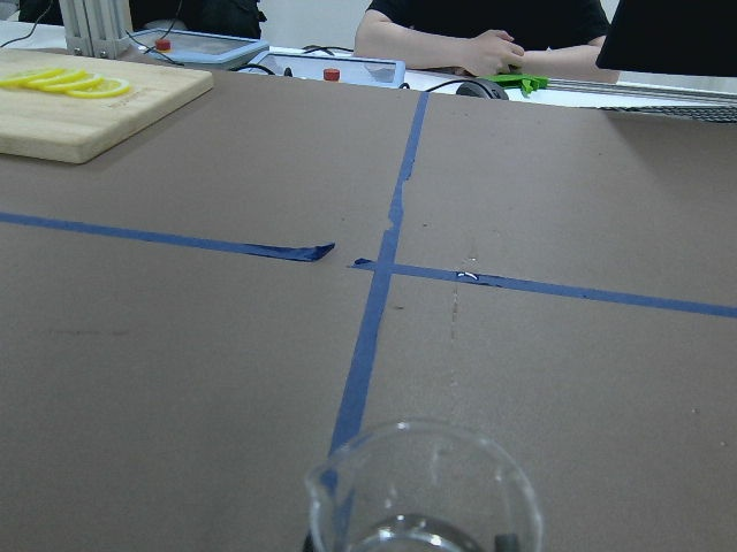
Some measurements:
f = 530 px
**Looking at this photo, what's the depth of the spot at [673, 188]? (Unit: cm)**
44.4 centimeters.

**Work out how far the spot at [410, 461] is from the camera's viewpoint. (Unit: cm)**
19.4 centimeters.

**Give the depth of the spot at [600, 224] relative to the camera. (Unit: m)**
0.376 meters.

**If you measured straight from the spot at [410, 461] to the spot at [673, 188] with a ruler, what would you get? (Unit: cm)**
37.2 centimeters.

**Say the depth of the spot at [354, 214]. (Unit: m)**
0.363 meters.

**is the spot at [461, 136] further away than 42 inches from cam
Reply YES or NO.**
NO.

